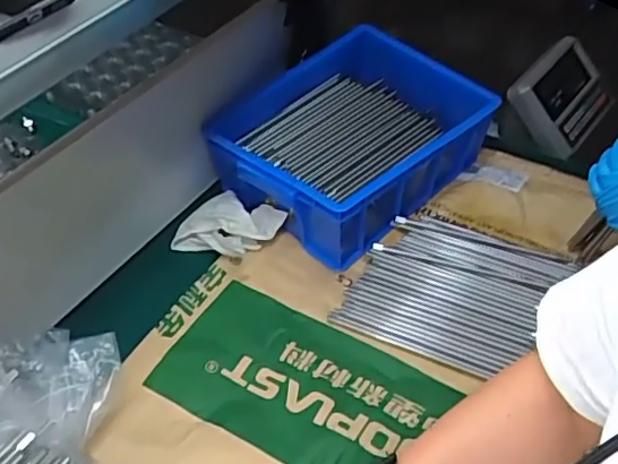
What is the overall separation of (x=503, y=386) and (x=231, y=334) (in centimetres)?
42.5

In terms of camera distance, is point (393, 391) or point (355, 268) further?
point (355, 268)

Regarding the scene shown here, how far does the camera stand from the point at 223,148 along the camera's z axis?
91.1cm

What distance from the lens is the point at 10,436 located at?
24.06 inches

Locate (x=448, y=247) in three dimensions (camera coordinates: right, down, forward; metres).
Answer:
(0.194, 0.021, 0.888)

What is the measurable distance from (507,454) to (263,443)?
1.091 ft

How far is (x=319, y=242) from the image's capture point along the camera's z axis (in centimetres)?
88.1

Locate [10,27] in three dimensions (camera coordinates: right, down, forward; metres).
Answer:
(-0.203, -0.139, 0.436)

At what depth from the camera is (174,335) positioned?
2.638 feet

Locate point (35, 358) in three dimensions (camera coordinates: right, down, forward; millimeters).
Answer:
(-298, 138, 699)

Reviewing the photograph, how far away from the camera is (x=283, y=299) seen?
0.842 m

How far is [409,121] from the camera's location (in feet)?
3.095

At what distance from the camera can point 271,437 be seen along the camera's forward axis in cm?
69.8

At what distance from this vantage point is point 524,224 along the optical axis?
927mm

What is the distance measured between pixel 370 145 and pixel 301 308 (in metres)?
0.258

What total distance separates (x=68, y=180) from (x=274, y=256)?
0.288m

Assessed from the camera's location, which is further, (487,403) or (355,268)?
(355,268)

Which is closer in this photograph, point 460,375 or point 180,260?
point 460,375

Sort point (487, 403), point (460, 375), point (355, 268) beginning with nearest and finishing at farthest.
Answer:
point (487, 403), point (460, 375), point (355, 268)

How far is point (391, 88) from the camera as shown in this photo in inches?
38.55

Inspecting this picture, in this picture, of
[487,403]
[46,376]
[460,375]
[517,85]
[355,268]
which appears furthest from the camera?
[517,85]

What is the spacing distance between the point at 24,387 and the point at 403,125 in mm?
605

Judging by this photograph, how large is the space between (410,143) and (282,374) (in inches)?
14.73
